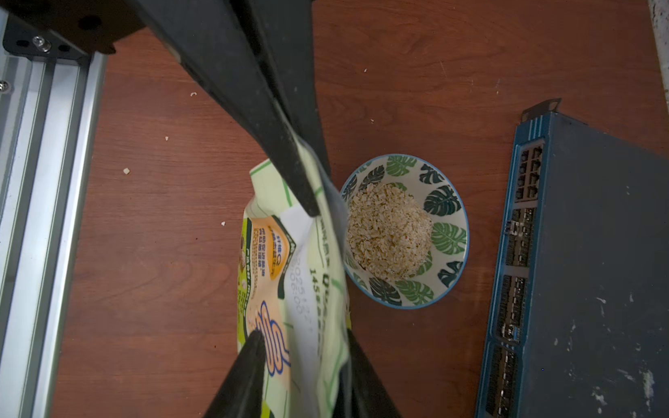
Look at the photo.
| distance camera to the surface at (621, 102) | 410 millimeters |
| distance camera to the bowl located at (449, 204) | 267 millimeters |
| distance camera to the oats located at (388, 233) | 272 millimeters |
| distance camera to the surface at (467, 5) | 361 millimeters |
| distance camera to the surface at (497, 328) | 308 millimeters |
| distance camera to the surface at (544, 405) | 278 millimeters |
| depth to the surface at (91, 304) | 221 millimeters |
| the surface at (41, 126) depth from viewpoint | 220 millimeters |
